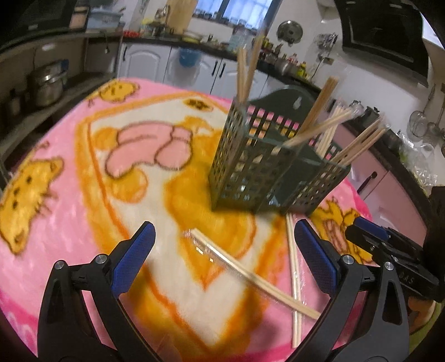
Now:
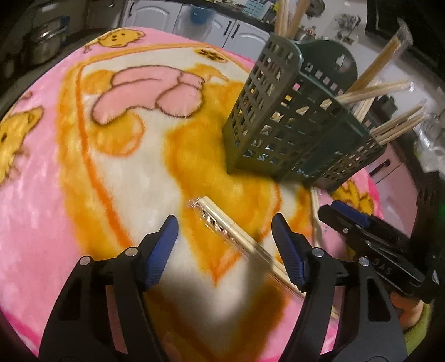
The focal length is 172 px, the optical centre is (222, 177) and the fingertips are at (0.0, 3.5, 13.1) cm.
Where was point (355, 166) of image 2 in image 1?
[325, 190]
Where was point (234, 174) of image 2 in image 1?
[217, 211]
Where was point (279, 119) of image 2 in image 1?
[242, 168]
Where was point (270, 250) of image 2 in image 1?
[247, 265]
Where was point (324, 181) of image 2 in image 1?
[299, 207]
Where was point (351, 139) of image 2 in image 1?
[310, 171]
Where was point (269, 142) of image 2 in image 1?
[238, 185]
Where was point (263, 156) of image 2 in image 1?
[236, 196]
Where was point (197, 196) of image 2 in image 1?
[189, 228]
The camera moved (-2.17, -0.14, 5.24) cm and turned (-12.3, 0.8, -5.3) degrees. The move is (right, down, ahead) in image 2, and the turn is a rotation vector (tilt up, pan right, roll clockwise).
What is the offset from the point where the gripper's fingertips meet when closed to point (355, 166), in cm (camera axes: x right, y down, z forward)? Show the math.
Match in image 1: (325, 190)
Lens distortion: too large to triangulate
Depth by eye ≈ 17.1 cm
Right of the camera ≈ 17.1 cm
Down from the camera ≈ -1.3 cm
Offset = (right, down, depth) - fingertips = (17.1, -1.3, 17.1) - (0.0, 3.5, 13.1) = (17.1, -4.8, 4.0) cm
Between the fingers? no
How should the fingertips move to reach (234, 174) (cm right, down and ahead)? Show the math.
Match in image 1: (217, 211)
Lens distortion: small
Without the rotation = (217, 211) rotated by (12.3, -0.8, 5.3) degrees = (213, 173)
Shift in x = 213 - 234 = -21 px
Pixels from centre = 213 - 222 = -9 px
Depth = (focal length · move right - pixels from centre · move ahead) / shift = (172 · (-2.17) - (-9) · 5.24) / (-21) = (-373.24 - (-47.16)) / (-21) = -326.08 / (-21) = 15.5 cm
Right of the camera = (x - centre x) · depth / focal length = (234 - 222) · 15.5 / 172 = 1.1 cm
Down from the camera = (y - centre y) · depth / focal length = (174 - 177) · 15.5 / 172 = -0.3 cm
Offset = (right, down, depth) - fingertips = (1.1, -0.3, 15.5) - (0.0, 3.5, 13.1) = (1.1, -3.8, 2.4) cm
Between the fingers? no
